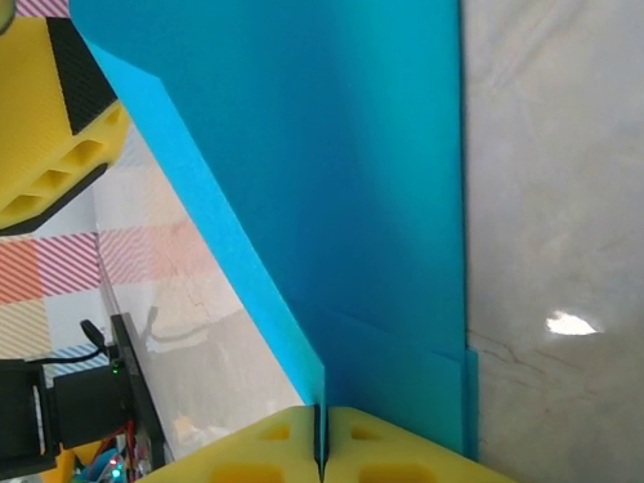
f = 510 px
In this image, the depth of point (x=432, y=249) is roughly 71 millimeters.
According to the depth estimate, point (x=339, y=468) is 68 millimeters from the camera.
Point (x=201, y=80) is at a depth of 75 millimeters.
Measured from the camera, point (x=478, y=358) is 71 millimeters away.
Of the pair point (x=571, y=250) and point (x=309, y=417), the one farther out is point (x=309, y=417).
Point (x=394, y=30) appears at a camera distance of 67 millimeters.
